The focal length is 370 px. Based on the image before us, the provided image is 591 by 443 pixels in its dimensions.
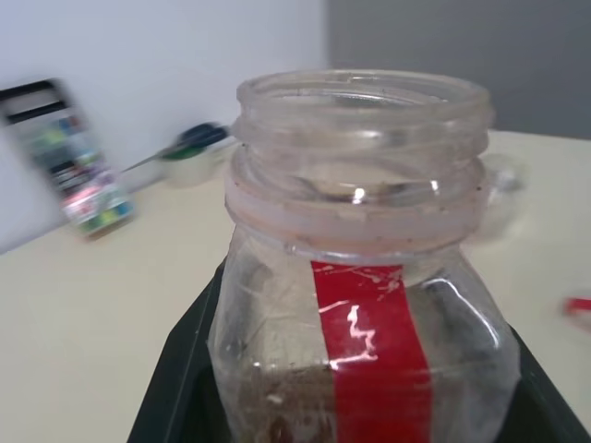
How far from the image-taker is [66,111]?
458mm

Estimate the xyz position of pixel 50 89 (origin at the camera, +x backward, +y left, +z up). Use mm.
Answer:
(-447, 308, 169)

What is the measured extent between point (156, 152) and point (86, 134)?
4.40 inches

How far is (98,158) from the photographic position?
1.532ft

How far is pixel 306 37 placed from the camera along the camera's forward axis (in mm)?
804

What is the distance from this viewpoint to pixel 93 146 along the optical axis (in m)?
0.472

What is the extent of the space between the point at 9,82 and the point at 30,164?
0.097 meters

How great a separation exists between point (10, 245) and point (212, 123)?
35.7 centimetres

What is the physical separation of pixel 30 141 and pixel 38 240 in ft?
0.426

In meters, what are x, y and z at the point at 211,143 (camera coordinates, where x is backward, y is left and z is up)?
(-0.586, 0.138, 0.131)

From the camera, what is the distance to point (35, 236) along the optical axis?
0.476m

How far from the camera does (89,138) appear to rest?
478 mm

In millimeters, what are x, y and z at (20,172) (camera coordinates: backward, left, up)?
(-439, 339, 64)

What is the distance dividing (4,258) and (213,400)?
1.679 feet

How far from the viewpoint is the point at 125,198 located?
0.478 m

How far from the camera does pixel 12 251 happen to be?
451mm

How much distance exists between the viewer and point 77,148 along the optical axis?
17.81 inches
